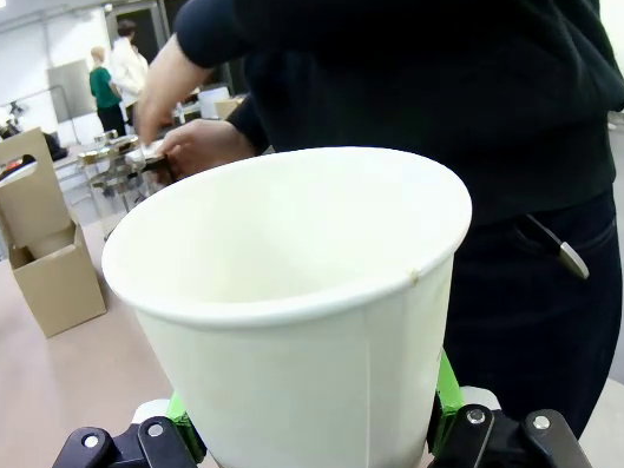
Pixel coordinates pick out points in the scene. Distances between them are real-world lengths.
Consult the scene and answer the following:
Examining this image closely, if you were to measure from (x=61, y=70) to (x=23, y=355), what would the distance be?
6.18 m

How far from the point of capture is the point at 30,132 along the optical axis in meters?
0.43

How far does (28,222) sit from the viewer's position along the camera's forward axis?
1.476ft

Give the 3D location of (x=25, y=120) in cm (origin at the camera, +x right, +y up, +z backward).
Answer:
(-397.9, 163.1, -493.2)

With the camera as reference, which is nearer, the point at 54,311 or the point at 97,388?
the point at 97,388

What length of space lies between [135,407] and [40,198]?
0.988 ft

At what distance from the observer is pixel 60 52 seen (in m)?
4.99

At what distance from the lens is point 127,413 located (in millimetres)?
298

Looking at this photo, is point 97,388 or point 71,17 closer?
point 97,388

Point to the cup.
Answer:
[301,311]

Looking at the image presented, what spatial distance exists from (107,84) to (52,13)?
2.31 m

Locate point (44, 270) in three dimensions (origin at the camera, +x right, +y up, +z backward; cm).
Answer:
(-28.6, -3.7, -39.7)

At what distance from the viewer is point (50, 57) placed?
4919mm

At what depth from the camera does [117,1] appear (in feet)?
17.15

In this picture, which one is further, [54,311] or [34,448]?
[54,311]

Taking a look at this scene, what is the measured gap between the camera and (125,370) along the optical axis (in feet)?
1.14

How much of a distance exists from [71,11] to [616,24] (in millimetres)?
7123

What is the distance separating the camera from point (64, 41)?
16.321 feet
